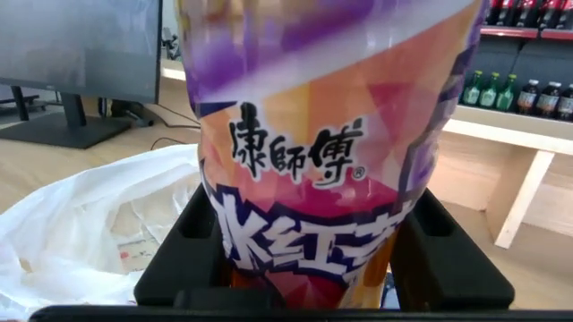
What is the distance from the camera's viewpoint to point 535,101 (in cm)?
164.8

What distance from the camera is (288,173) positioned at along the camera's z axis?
61mm

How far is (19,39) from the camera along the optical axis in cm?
66.4

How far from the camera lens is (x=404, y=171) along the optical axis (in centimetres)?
6.5

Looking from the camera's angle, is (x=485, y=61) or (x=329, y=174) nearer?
(x=329, y=174)

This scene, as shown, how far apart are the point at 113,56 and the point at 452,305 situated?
2.509 feet

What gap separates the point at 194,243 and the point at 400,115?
6.0 centimetres

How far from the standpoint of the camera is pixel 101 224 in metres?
0.397

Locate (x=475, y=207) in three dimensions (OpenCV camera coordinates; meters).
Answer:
(0.359, 0.085, 0.543)

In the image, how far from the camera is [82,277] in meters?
0.266

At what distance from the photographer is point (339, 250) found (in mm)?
71

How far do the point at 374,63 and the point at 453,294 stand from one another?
0.053 m

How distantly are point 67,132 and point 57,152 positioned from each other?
0.095 meters

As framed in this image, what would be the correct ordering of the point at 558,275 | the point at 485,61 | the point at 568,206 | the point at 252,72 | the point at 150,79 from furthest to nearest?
the point at 485,61, the point at 150,79, the point at 568,206, the point at 558,275, the point at 252,72

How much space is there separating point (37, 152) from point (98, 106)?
24.3cm

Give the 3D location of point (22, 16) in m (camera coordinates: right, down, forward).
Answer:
(-0.589, -0.331, 0.652)

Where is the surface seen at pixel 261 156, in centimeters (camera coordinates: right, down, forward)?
(-0.5, -0.1, 6.0)

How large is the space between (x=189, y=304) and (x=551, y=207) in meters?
0.619

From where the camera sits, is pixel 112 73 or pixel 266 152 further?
pixel 112 73

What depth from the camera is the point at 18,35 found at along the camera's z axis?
0.662 meters

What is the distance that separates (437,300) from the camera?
6.6 cm

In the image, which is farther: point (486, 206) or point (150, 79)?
point (150, 79)

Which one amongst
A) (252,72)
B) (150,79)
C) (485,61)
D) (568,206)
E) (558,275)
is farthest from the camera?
(485,61)
